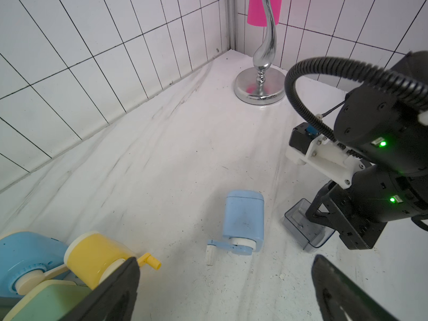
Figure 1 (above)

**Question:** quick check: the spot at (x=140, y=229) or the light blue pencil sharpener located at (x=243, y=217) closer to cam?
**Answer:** light blue pencil sharpener located at (x=243, y=217)

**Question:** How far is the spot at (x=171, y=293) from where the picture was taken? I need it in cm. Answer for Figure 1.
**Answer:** 25.6

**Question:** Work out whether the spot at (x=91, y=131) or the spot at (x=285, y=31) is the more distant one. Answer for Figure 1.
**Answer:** spot at (x=285, y=31)

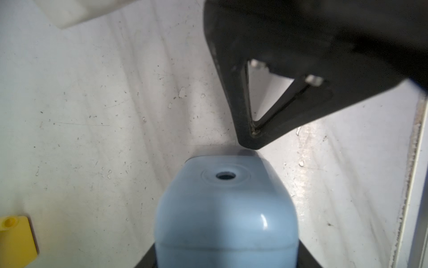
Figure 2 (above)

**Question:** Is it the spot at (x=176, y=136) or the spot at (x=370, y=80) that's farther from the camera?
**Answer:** spot at (x=176, y=136)

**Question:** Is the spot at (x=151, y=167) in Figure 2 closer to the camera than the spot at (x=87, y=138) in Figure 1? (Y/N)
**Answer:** Y

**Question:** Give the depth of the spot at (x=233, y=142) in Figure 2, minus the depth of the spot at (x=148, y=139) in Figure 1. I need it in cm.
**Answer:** -30.2

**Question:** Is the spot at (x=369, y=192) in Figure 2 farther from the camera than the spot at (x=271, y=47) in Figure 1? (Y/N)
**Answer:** N

